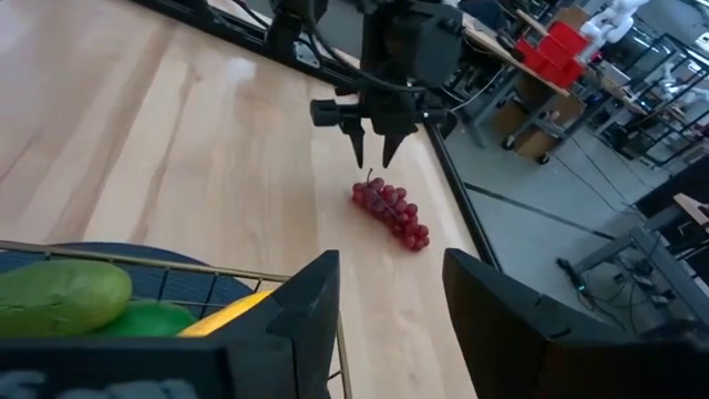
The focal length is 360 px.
Is the green bumpy fruit seen at [64, 297] on the left or right of the gripper as seen in the photo?
Confirmed: left.

Which way is the cucumber seen at [149, 319], left or right of the gripper jaws?
Left, as far as I can tell.

How far is the cucumber seen at [149, 319] beyond where the jaws currently end, along the gripper axis?
Still 60 mm.

how far do the fingers have to go forward to get to the green bumpy fruit seen at [64, 297]
38 mm or so.

